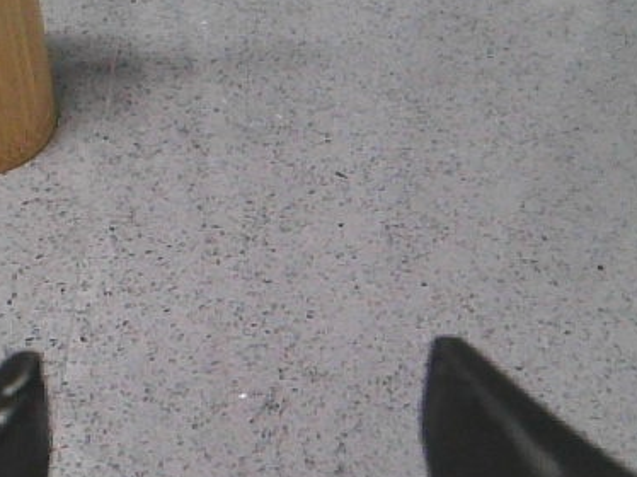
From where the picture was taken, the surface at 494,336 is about 37 cm away.
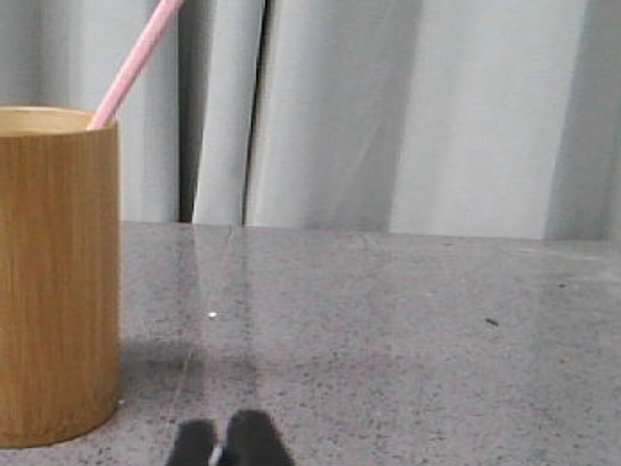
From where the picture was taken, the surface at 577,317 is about 54 cm away.
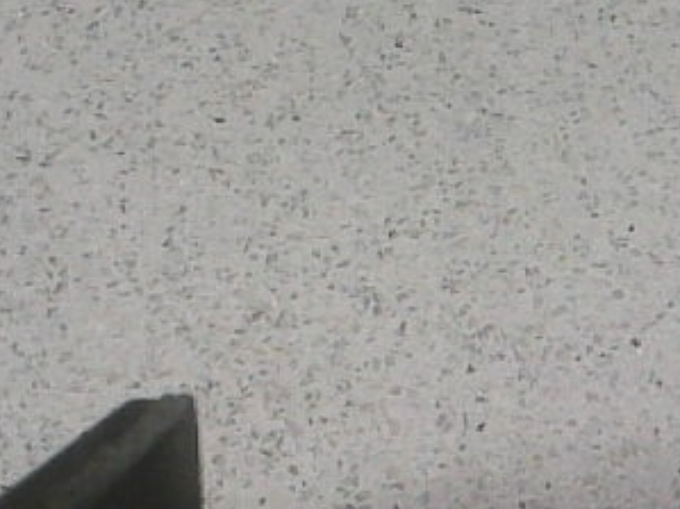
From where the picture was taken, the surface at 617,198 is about 29 cm away.
